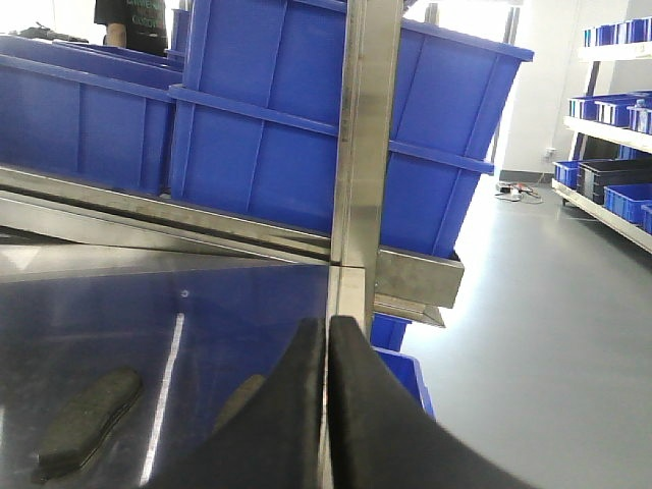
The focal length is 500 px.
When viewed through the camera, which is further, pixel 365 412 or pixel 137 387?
pixel 137 387

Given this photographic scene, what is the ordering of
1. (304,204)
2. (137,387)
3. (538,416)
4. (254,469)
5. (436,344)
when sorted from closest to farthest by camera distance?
(254,469) < (137,387) < (304,204) < (538,416) < (436,344)

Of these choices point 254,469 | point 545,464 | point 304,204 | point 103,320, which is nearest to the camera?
point 254,469

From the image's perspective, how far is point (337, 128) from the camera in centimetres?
70.7

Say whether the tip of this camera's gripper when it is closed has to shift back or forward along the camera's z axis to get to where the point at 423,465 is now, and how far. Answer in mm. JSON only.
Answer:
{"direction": "back", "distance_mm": 56}

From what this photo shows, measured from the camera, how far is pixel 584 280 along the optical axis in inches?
110.69

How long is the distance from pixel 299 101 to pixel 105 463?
0.516 metres

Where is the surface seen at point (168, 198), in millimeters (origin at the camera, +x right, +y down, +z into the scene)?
(-250, -49, 804)

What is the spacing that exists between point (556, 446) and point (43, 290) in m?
1.520

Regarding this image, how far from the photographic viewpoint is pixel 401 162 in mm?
728

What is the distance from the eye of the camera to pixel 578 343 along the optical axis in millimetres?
2159

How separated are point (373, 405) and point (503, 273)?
9.649ft

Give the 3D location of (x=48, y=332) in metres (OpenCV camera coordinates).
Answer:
(-0.259, 0.097, 0.476)

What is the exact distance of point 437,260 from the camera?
0.738 metres

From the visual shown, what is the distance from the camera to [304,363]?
0.095 meters

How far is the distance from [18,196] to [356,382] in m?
0.751

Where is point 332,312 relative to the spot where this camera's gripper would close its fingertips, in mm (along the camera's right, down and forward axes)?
(6, 61, 435)

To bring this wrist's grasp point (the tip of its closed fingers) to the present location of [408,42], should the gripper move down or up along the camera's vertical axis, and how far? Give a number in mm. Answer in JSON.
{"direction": "up", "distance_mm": 274}

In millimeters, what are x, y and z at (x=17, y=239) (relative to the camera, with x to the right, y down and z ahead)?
(-414, 14, 685)

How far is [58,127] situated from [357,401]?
0.841m

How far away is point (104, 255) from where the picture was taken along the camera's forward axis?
0.660 meters

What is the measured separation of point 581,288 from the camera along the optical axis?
2.703m

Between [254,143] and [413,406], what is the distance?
2.242 ft

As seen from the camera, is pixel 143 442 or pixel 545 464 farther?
pixel 545 464

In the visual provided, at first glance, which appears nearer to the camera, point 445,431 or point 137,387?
point 445,431

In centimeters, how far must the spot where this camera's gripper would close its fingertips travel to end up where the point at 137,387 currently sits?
32.9

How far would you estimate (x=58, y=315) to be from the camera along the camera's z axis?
0.508 meters
